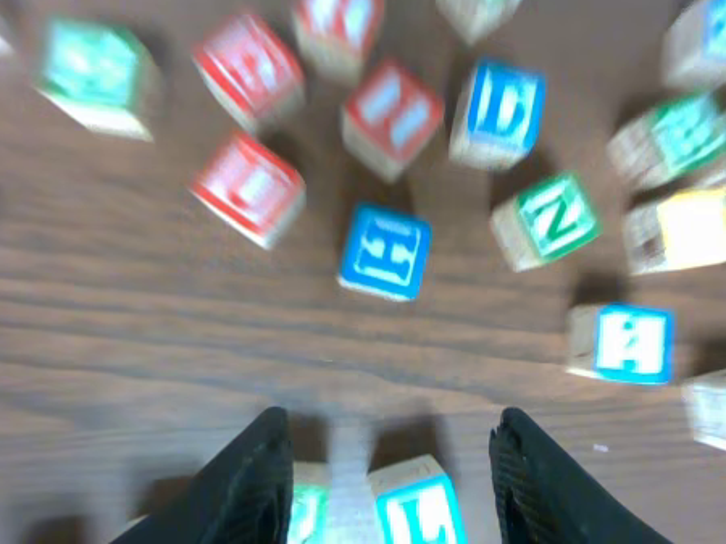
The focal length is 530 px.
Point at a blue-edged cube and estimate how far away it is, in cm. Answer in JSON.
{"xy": [389, 236], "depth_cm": 20.5}
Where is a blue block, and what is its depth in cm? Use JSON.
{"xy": [633, 328], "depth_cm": 21.5}
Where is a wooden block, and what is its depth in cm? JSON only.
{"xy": [410, 486], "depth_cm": 19.6}
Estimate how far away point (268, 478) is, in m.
0.079
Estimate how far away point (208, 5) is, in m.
0.237
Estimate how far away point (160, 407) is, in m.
0.214
